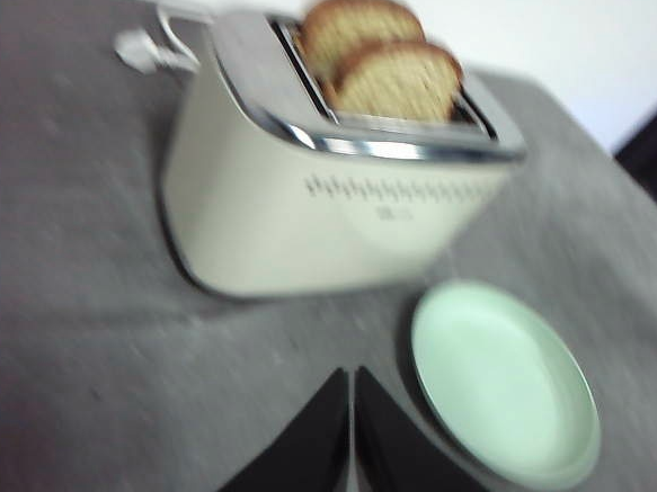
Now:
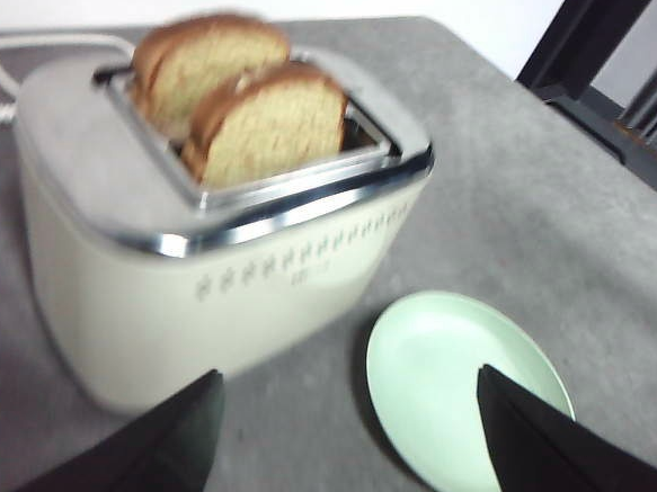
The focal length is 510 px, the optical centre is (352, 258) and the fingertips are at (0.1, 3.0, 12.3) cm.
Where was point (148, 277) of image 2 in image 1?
[279, 151]
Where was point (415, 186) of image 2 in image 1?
[502, 169]
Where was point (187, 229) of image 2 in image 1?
[317, 130]
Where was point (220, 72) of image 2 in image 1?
[366, 38]
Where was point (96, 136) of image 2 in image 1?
[265, 55]
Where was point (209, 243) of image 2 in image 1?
[329, 146]
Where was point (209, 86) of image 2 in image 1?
[355, 45]
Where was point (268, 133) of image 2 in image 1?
[392, 87]
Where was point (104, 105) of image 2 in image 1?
[275, 39]
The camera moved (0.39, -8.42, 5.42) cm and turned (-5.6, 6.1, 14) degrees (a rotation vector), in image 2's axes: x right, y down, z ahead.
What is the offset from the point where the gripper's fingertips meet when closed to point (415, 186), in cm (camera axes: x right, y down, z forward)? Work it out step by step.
Match in image 1: (502, 169)
Lens distortion: small
Without the rotation = (502, 169) rotated by (5.6, -6.1, -14) degrees = (416, 92)
Shift in y = 92 - 186 = -94 px
Pixels from centre = 92 - 258 = -166 px
Depth = (focal length × move down - pixels from centre × move ahead) / shift = (510 × (-8.42) - (-166) × 5.42) / (-94) = (-4294.2 - (-899.72)) / (-94) = -3394.48 / (-94) = 36.1 cm
Right of the camera = (x - centre x) × depth / focal length = (415 - 352) × 36.1 / 510 = 4.5 cm
Down from the camera = (y - centre y) × depth / focal length = (186 - 258) × 36.1 / 510 = -5.1 cm
Offset = (right, down, depth) - fingertips = (4.5, -5.1, 36.1) - (0.1, 3.0, 12.3) = (4.4, -8.1, 23.8) cm
Between the fingers? no
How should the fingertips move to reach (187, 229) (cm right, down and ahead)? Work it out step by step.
Match in image 1: (317, 130)
Lens distortion: small
Without the rotation = (317, 130) rotated by (5.6, -6.1, -14) degrees = (223, 93)
Shift in y = 93 - 229 = -136 px
Pixels from centre = 93 - 258 = -165 px
Depth = (focal length × move down - pixels from centre × move ahead) / shift = (510 × (-8.42) - (-165) × 5.42) / (-136) = (-4294.2 - (-894.3)) / (-136) = -3399.9 / (-136) = 25.0 cm
Right of the camera = (x - centre x) × depth / focal length = (187 - 352) × 25.0 / 510 = -8.1 cm
Down from the camera = (y - centre y) × depth / focal length = (229 - 258) × 25.0 / 510 = -1.4 cm
Offset = (right, down, depth) - fingertips = (-8.1, -1.4, 25.0) - (0.1, 3.0, 12.3) = (-8.2, -4.4, 12.7) cm
Between the fingers? no
